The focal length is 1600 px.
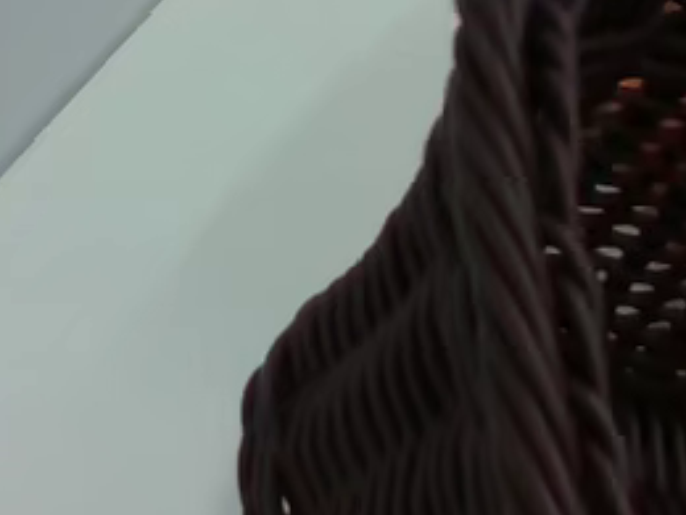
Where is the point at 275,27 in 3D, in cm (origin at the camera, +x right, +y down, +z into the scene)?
(-2.4, -8.4, 58.4)

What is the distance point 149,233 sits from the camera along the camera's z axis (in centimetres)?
52.8

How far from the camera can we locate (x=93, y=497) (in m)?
0.466

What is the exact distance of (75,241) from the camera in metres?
0.529

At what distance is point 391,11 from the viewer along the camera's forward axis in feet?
1.913

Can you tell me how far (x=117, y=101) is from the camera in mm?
568

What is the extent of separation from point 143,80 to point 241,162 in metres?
0.058

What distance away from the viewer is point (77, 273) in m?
0.521

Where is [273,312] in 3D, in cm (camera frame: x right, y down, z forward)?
(-2.2, 1.7, 50.1)

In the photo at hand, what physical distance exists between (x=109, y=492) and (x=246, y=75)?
17.2 centimetres

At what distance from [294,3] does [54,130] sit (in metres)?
0.102

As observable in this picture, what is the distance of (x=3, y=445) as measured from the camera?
481 millimetres

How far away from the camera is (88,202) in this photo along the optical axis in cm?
53.9

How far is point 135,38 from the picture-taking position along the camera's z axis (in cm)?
58.6

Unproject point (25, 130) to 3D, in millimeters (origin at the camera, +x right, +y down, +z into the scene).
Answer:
(-110, -44, 552)

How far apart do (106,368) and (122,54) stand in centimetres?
14.0
